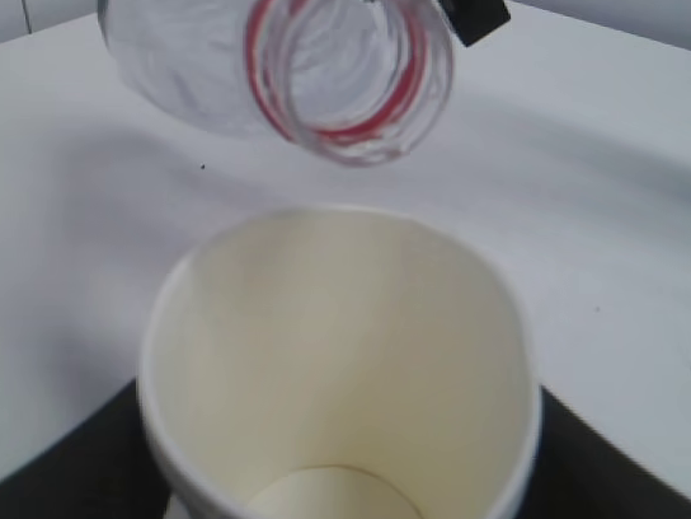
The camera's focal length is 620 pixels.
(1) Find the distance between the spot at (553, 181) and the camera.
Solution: approximately 379 millimetres
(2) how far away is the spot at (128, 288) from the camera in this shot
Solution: approximately 269 millimetres
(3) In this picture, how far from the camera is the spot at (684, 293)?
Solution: approximately 310 millimetres
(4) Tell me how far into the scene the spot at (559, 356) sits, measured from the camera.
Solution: approximately 268 millimetres
